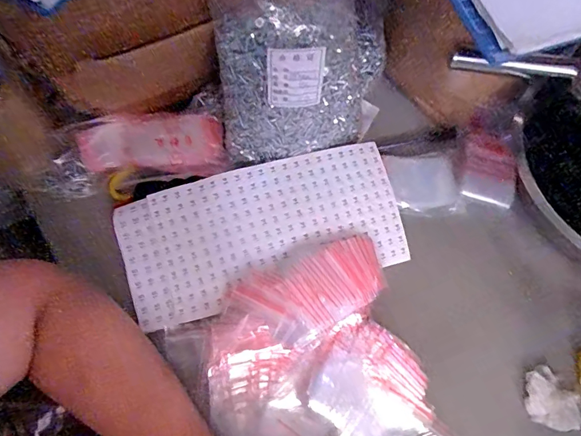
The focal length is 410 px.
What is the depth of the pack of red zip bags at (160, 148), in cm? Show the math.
Edge pixels: (76, 144), (224, 144)
Physical size ≈ 14.8 cm
Size in the image = 224 − 76 = 148 px
Distance = focal length × physical size / size in the image = 410 × 14.8 / 148 = 41.0 cm
